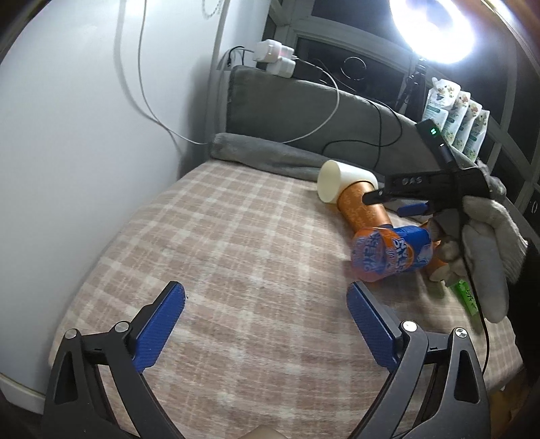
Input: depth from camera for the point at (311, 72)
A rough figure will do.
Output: Somewhere near 34 centimetres.
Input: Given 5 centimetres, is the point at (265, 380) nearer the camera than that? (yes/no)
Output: No
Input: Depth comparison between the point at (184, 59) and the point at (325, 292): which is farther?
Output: Looks like the point at (184, 59).
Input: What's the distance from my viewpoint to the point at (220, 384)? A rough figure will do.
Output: About 12 centimetres from the camera.
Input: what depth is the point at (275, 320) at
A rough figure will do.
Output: Approximately 17 centimetres.
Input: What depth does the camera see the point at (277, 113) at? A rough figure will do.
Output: Roughly 39 centimetres.
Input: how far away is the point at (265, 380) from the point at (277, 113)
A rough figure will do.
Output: It's about 44 centimetres.
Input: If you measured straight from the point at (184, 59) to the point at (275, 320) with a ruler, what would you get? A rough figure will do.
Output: Somewhere around 42 centimetres.
